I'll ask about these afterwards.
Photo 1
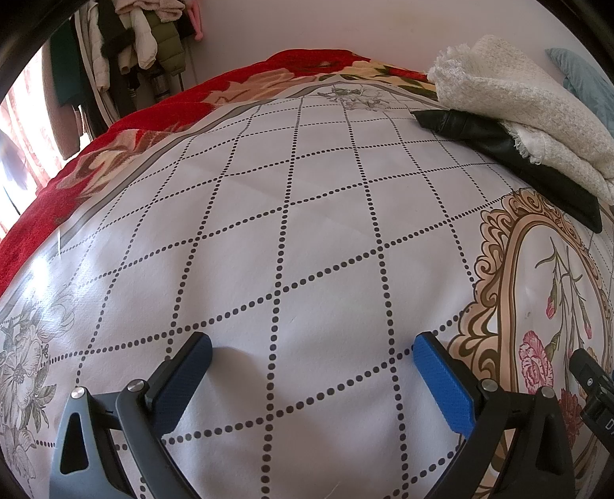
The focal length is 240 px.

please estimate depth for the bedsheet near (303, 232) 14.1 cm.
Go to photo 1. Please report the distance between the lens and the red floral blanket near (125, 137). 23.8 cm.
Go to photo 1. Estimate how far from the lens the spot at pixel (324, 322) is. 10.6 cm.
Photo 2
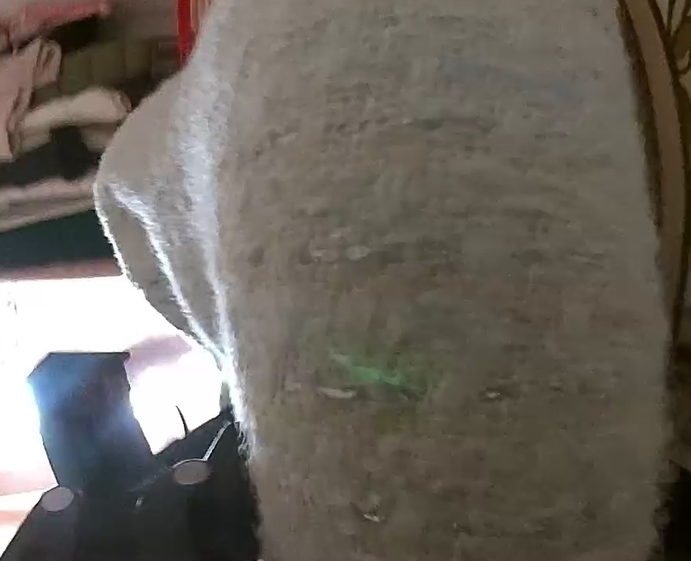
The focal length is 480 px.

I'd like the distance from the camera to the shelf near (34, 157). 133.0 cm.
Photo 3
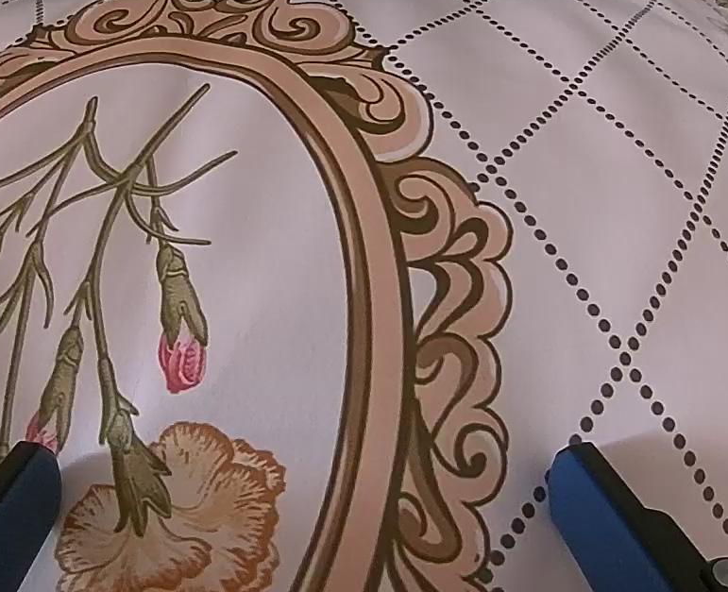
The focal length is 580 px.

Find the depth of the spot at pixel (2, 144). 15.4 cm.
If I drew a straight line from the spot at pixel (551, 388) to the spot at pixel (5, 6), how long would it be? 27.0 cm.
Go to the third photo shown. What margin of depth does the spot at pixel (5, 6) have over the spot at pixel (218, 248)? 7.0 cm.
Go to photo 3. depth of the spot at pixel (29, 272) 12.7 cm.
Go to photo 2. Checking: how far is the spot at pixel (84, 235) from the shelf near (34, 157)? 32.4 cm.
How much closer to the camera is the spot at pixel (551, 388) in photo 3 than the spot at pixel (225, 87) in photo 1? 27.3 cm.
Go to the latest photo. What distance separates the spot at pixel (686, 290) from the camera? 14.1 cm.
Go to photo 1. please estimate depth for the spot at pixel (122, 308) 10.8 cm.
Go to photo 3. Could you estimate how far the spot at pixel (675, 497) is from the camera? 10.8 cm.
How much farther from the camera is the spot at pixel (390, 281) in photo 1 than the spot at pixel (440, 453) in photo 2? 5.8 cm.
